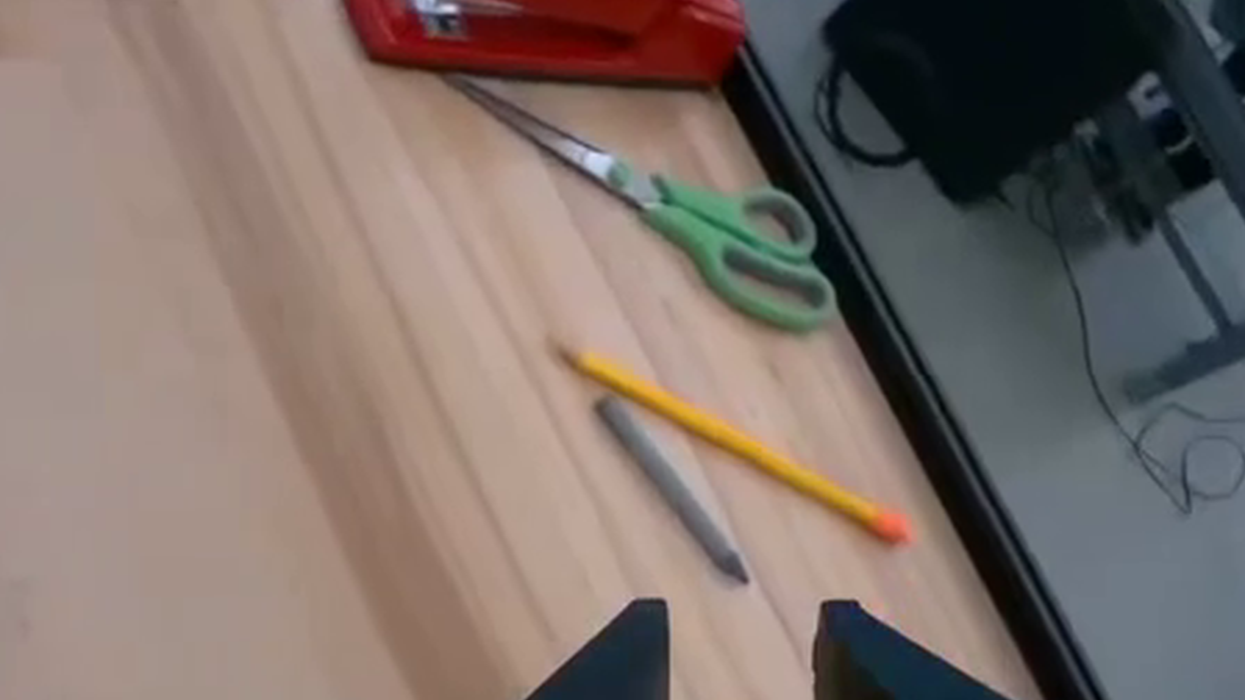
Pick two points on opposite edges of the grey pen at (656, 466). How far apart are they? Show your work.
True size: about 8.8 cm
Opposite edges: (602, 397), (745, 581)
Size in pixels = sqrt((745 - 602)^2 + (581 - 397)^2) = 233 px
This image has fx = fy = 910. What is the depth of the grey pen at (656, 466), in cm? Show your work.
Depth = focal length * true size / size in pixels = 910 * 8.8 / 233 = 34.4 cm
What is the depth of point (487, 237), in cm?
34.1
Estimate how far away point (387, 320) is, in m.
0.303
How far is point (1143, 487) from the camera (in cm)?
237.1
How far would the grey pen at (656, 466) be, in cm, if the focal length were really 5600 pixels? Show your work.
Depth = focal length * true size / size in pixels = 5600 * 8.8 / 233 = 211.5 cm
